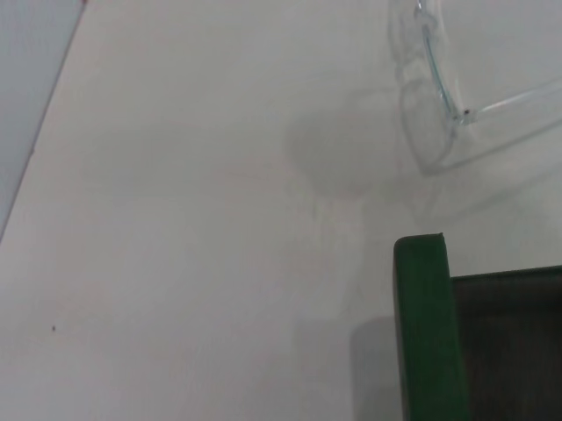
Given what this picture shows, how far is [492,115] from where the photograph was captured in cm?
29.4

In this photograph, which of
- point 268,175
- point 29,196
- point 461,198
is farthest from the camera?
point 29,196

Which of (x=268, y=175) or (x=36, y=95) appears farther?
(x=36, y=95)

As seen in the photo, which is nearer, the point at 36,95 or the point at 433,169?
the point at 433,169

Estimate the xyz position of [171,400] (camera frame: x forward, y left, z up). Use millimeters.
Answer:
(298, 57, -104)

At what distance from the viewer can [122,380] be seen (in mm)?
312

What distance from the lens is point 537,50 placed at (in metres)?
0.30

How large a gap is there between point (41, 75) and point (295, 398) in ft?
0.99

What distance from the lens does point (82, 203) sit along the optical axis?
370 mm

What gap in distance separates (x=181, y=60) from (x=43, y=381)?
234 mm

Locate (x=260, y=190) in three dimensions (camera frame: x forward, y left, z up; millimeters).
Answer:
(327, 9, 14)

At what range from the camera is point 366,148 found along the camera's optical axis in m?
0.31

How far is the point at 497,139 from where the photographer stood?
289mm

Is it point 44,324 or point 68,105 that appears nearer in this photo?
point 44,324

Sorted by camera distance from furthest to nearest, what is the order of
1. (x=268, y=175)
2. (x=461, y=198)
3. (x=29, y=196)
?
(x=29, y=196) → (x=268, y=175) → (x=461, y=198)

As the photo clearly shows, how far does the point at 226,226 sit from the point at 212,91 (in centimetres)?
10.2

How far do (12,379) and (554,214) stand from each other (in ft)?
1.07

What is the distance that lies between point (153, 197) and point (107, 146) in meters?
0.06

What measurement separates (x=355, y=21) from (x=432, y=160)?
0.12m

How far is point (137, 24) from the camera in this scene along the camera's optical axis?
41.8 cm

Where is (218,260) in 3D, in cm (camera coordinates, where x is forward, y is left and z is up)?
(31.9, 3.4, -2.8)

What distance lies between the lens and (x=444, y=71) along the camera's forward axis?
1.029 ft

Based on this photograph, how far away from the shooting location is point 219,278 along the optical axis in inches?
12.37
